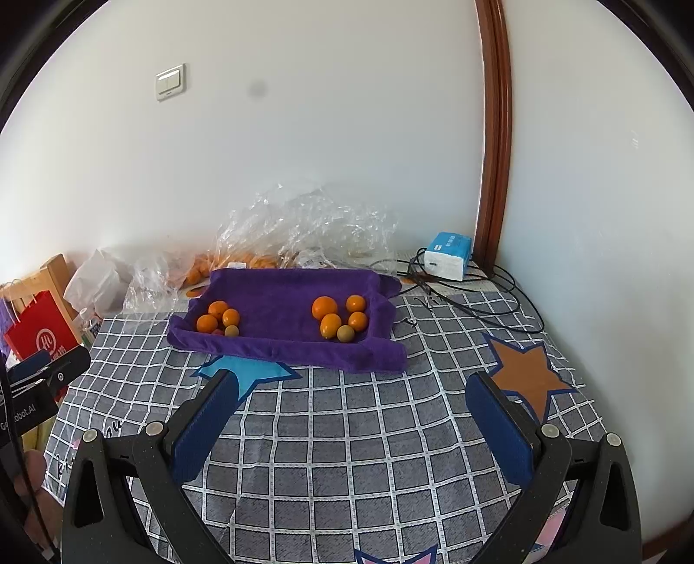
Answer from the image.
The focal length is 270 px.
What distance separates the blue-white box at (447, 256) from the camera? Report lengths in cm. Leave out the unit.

53.6

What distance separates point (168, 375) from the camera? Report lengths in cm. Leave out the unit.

34.1

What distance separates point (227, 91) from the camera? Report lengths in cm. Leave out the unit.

43.9

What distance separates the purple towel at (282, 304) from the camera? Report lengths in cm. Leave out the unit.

49.2

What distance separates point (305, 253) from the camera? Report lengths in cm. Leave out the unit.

56.8

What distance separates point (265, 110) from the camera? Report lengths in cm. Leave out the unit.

48.3

